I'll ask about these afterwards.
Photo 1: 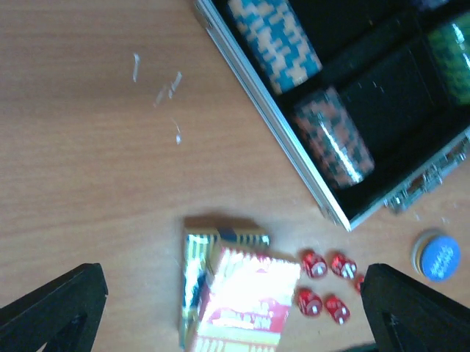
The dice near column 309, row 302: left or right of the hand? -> right
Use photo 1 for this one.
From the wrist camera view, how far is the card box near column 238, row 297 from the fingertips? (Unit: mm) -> around 119 mm
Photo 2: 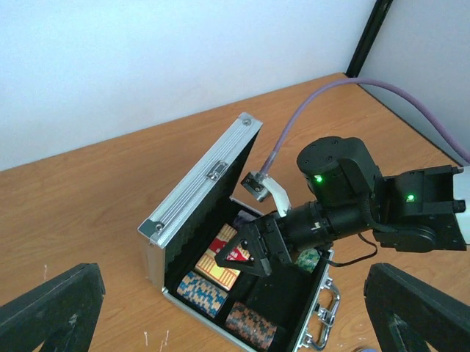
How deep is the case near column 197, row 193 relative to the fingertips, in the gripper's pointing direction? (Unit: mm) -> around 189 mm
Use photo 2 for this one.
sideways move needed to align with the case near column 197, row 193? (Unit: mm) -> left by 37 mm
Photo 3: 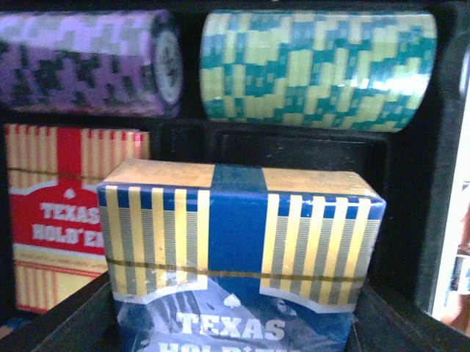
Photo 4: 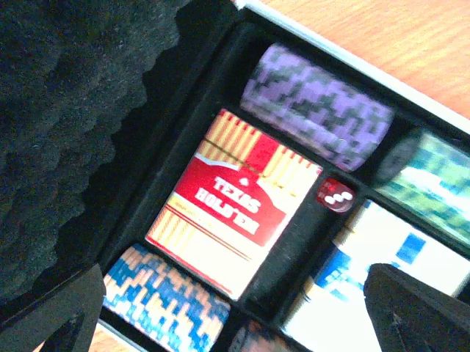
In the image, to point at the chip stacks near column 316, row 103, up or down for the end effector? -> up
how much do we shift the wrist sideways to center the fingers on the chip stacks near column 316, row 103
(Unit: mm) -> right by 40 mm
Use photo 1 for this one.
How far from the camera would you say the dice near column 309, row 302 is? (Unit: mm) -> around 253 mm
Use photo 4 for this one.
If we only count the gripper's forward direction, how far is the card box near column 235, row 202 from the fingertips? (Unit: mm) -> around 71 mm
